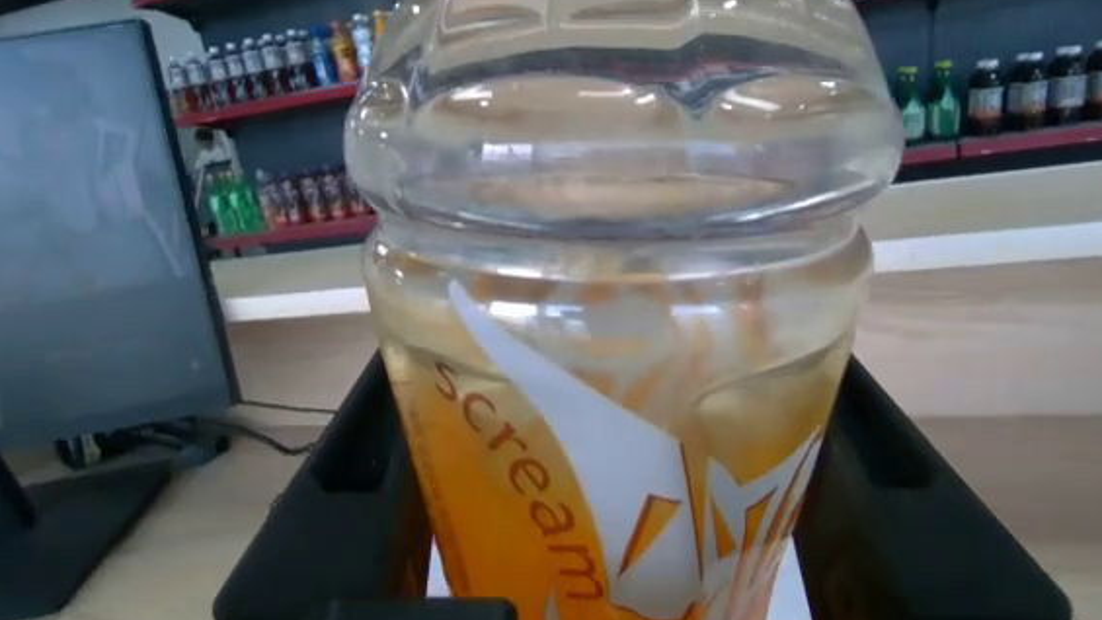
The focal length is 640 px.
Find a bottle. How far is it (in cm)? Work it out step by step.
Position in the image: (943, 102)
Edge pixels: (944, 61), (944, 139)
Apparent size = 139 - 61 = 78 px
Real size ≈ 18.1 cm
Depth = focal length · real size / apparent size = 640 · 18.1 / 78 = 148.5 cm
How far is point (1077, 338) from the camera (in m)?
0.390
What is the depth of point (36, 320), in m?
0.409
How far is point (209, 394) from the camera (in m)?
0.429
